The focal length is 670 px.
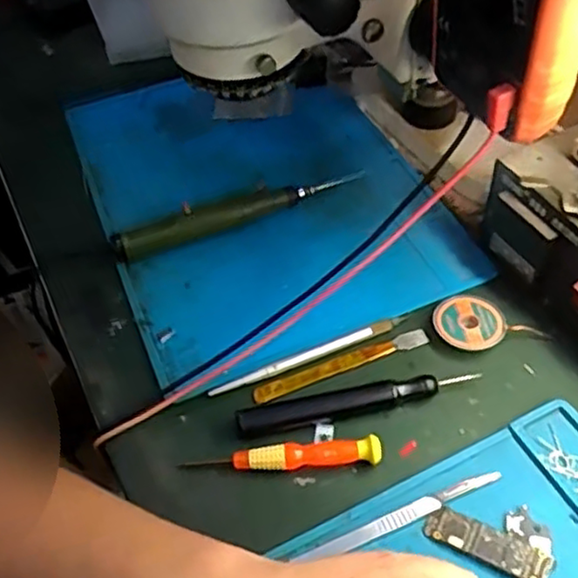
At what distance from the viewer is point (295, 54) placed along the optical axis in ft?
1.380

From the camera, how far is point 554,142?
1.427 feet

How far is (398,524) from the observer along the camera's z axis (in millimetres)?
367

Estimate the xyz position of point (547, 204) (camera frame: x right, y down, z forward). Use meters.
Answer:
(0.157, -0.051, 0.408)

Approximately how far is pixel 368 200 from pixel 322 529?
0.870ft

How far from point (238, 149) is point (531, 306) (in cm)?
30.2

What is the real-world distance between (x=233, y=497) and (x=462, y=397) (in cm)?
15.2

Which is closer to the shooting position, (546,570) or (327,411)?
(546,570)

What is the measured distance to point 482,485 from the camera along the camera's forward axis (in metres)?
0.378

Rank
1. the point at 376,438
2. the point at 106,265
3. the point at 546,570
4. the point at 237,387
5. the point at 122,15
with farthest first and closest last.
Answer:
the point at 122,15 → the point at 106,265 → the point at 237,387 → the point at 376,438 → the point at 546,570

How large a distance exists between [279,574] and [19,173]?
0.692m

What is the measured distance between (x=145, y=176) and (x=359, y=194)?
0.208m

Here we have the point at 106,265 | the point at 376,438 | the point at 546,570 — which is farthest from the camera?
the point at 106,265

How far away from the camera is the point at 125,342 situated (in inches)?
18.31

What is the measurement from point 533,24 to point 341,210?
0.241 meters

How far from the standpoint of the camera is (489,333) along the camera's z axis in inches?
17.19

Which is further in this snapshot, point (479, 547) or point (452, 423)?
point (452, 423)

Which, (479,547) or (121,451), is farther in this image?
(121,451)

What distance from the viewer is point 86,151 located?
1.968ft

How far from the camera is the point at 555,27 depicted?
0.306 meters

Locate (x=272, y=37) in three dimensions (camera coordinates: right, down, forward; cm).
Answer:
(-1.0, -15.0, 39.9)

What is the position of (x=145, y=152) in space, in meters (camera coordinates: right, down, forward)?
(-0.130, -0.124, 0.606)

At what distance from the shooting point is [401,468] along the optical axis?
0.391 m
